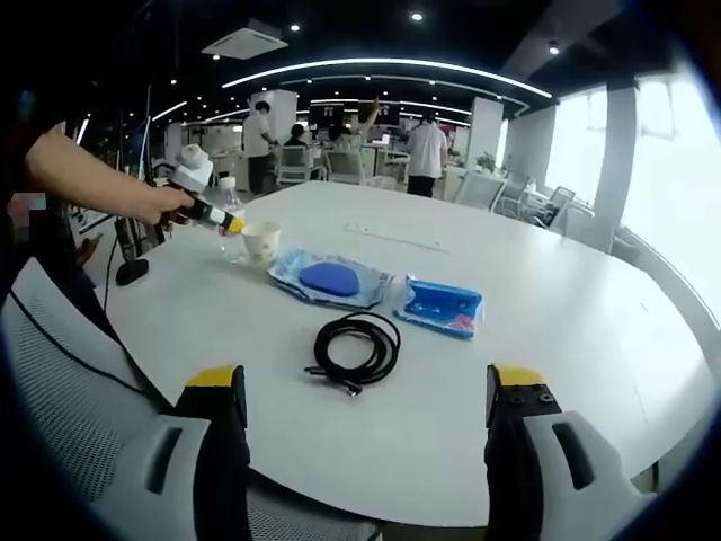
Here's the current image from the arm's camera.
- What is the distance between the camera and point (350, 260)?
- Approx. 0.47 m
- What's the depth of point (199, 354) in this frame?
- Approx. 0.25 m
- Along the viewing direction, how far away is point (345, 167)?
- Approx. 2.41 m
- quick q: point (546, 399) under 0.048 m from the cam? (yes/no)
- No
- Need depth of point (294, 140) from the camera.
- Approx. 2.78 m
- Please report the distance between the lens and point (550, 162).
- Approx. 2.95 m
